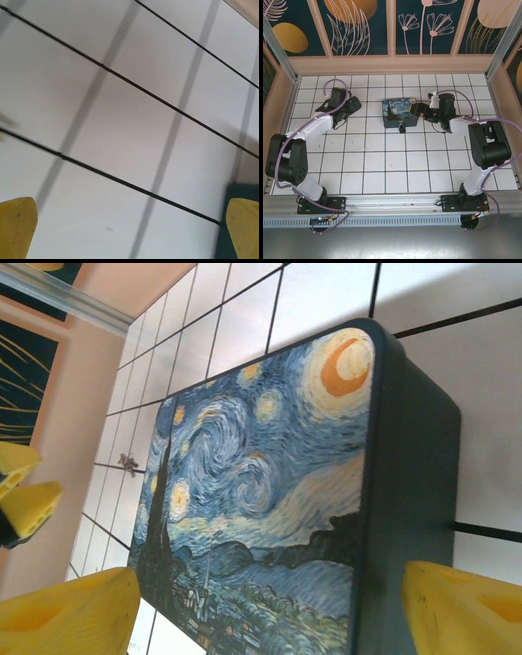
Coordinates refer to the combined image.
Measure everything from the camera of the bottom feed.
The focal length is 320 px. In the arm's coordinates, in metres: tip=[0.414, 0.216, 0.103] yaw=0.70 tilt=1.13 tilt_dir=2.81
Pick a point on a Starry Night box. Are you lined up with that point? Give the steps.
Starry Night box: at (261, 483)
Where the gripper would land if lowered straight down: (301, 583)
Error right in the picture ≈ -0.016 m
Error up in the picture ≈ 0.037 m
Picture right, in the arm's axes = (cos(yaw), sin(yaw)) = (cos(0.70), sin(0.70)) = (0.765, 0.644)
Picture up, in the arm's axes = (-sin(yaw), cos(yaw)) = (-0.644, 0.765)
Move = error right × picture right + error up × picture up = -0.016 × (0.765, 0.644) + 0.037 × (-0.644, 0.765) = (-0.036, 0.018) m
New position = tip + move = (0.414, 0.216) + (-0.036, 0.018) = (0.378, 0.234) m
Distance to move = √((-0.036)² + 0.018²) = 0.040 m
Lined up (within 0.02 m)? 0.040 ≥ 0.02, so no
